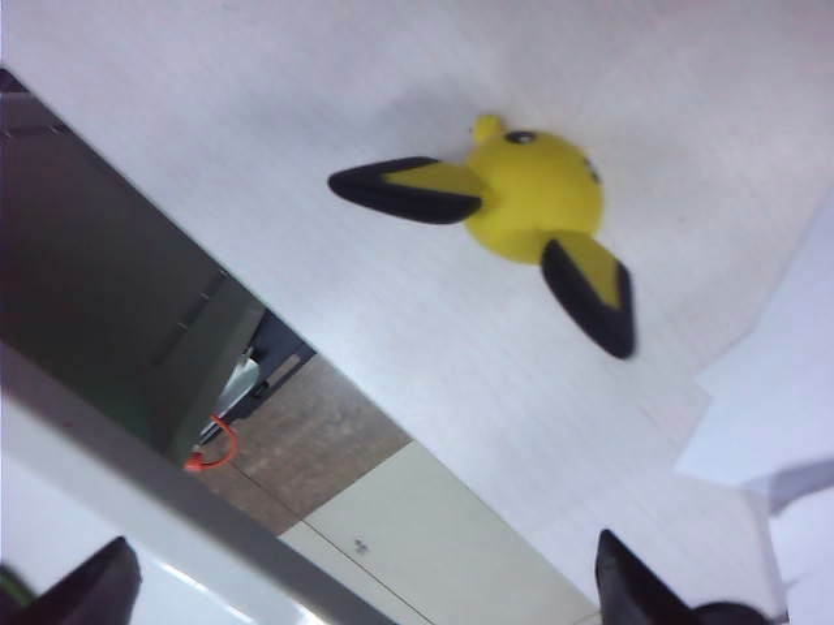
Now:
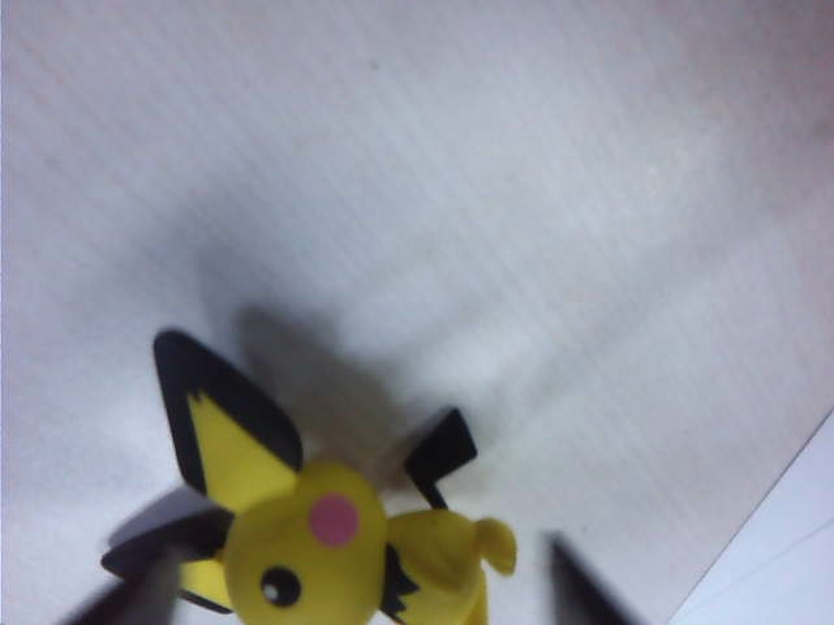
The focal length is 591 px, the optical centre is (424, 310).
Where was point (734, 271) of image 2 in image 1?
out of view
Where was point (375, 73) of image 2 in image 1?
out of view
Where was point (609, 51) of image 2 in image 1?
out of view
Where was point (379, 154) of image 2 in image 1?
out of view
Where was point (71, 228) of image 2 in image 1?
out of view
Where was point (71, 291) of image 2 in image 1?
out of view
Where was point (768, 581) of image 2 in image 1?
out of view
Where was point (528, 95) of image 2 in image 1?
out of view
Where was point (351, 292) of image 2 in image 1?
out of view
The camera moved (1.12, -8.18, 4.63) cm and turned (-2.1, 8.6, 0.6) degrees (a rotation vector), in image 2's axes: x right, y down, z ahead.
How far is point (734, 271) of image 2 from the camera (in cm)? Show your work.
Match in image 1: out of view, so can't triangulate
Depth ≈ 10.7 cm
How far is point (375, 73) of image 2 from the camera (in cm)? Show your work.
Match in image 1: out of view, so can't triangulate
Depth ≈ 8.6 cm
